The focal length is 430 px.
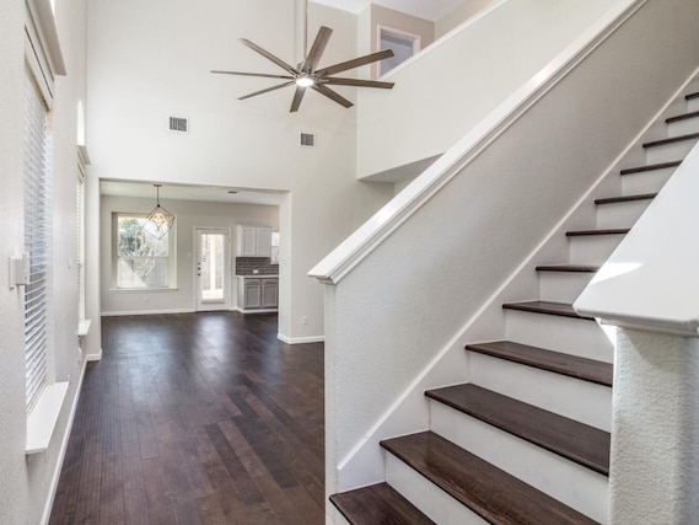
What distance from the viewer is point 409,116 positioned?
18.4 ft

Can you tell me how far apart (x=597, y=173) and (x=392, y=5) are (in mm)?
5323

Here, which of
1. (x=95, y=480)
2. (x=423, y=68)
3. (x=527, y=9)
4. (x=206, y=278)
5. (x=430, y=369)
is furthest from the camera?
(x=206, y=278)

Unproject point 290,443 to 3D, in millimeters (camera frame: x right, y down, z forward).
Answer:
(-422, 1286, 3022)

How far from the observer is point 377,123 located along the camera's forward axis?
6217 millimetres

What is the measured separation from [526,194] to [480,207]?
354mm

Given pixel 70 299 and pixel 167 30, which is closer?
pixel 70 299

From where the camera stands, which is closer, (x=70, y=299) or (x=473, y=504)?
(x=473, y=504)

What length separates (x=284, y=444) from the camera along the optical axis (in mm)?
2999

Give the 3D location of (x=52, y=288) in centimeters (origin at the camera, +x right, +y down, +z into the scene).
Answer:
(-172, 15, 241)

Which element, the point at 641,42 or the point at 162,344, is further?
the point at 162,344

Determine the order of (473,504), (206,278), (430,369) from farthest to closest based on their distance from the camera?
1. (206,278)
2. (430,369)
3. (473,504)

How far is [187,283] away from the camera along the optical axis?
32.3ft

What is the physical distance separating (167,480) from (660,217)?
2.73 metres

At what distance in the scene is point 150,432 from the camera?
10.5 feet

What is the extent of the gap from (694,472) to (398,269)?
1254 millimetres

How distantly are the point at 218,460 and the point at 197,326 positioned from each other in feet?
18.3

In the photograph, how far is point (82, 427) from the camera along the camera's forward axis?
3.26 meters

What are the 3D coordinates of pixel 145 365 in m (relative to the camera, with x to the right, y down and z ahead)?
(-2.47, 1.25, 5.08)

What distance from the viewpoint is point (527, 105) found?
231 centimetres

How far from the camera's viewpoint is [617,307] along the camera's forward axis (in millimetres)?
925

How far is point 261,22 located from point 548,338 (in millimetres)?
5763

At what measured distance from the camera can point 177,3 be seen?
5456 mm
